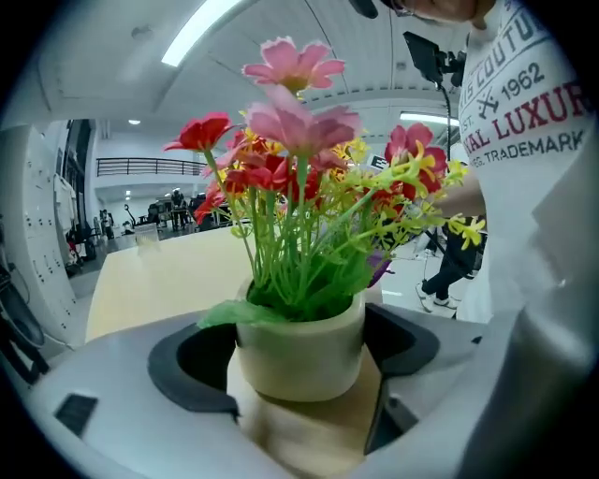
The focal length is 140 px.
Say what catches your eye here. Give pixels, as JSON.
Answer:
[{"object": "cream flower pot", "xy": [301, 348]}]

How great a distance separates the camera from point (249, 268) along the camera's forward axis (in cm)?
36.1
